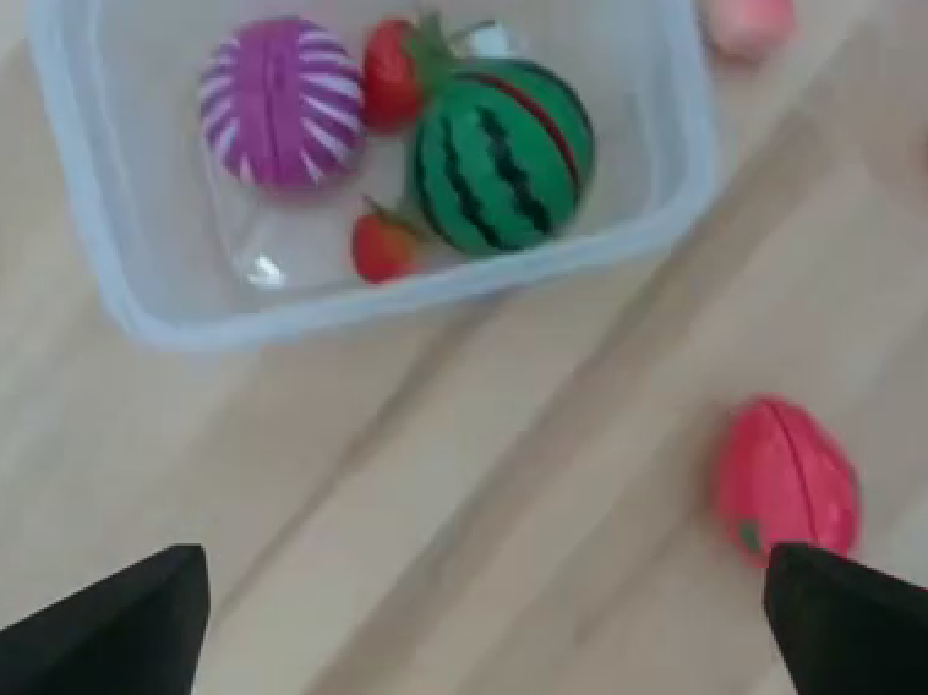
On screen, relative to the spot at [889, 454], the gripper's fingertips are lower.
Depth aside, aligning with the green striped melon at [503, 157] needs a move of 14 millimetres right and 56 millimetres up.
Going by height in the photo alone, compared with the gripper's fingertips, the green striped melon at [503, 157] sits higher.
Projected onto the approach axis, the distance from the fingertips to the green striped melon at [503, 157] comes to 164 millimetres.
